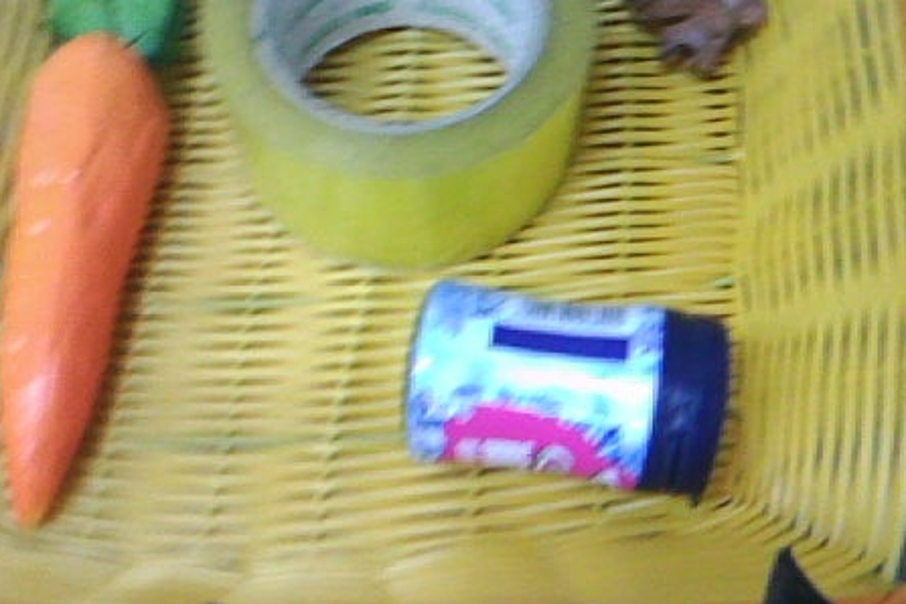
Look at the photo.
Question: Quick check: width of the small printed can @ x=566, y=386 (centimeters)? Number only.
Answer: 4.3

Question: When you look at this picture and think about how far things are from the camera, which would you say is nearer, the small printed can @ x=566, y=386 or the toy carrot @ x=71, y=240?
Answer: small printed can

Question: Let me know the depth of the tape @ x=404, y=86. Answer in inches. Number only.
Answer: 13.4

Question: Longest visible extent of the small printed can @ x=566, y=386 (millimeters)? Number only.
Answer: 78

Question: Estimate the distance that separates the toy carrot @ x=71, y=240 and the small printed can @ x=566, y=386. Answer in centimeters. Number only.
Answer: 14.8

